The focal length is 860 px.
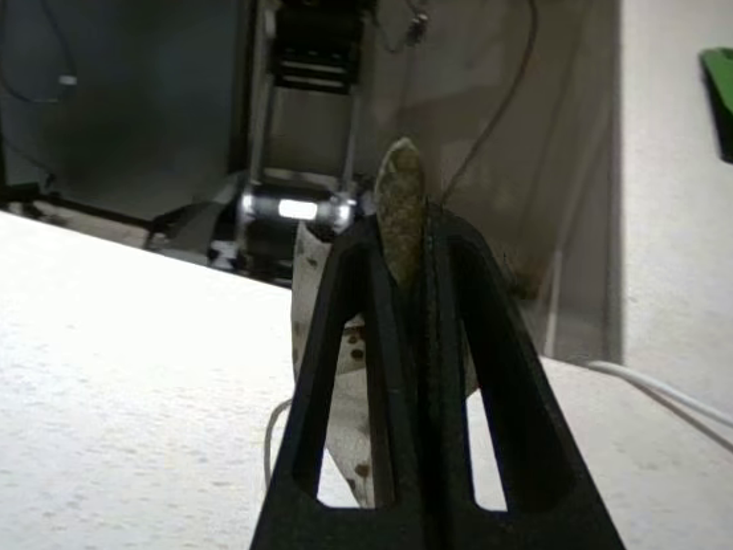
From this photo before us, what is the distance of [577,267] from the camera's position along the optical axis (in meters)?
1.128

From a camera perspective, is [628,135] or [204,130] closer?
[628,135]

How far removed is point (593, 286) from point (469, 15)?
0.711m

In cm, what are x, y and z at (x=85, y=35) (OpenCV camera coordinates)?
(-55.5, -47.0, 165.8)

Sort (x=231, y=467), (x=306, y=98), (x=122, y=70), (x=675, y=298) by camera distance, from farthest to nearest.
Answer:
1. (x=122, y=70)
2. (x=306, y=98)
3. (x=675, y=298)
4. (x=231, y=467)

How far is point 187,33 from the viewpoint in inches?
63.65

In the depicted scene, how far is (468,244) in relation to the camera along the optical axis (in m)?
0.117

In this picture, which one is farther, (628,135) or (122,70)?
(122,70)

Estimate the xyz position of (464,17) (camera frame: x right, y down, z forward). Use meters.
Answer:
(0.168, -0.447, 1.496)

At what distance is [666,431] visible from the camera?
0.558 metres

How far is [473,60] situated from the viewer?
153.8 centimetres

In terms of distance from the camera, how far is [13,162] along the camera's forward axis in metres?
1.876

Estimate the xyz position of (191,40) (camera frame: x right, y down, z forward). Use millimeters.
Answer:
(-337, -447, 1623)

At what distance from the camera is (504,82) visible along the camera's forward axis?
1.550 meters

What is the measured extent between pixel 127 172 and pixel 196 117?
232 millimetres

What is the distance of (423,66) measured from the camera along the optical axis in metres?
1.564

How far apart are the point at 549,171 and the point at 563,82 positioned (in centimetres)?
18.1

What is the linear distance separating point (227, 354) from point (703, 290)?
384 mm

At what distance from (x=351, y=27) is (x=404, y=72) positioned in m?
0.314

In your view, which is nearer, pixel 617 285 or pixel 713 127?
pixel 617 285

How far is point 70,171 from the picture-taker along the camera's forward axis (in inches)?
73.39

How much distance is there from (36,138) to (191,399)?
1.486 meters

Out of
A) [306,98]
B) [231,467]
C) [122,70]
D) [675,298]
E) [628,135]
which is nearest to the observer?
[231,467]
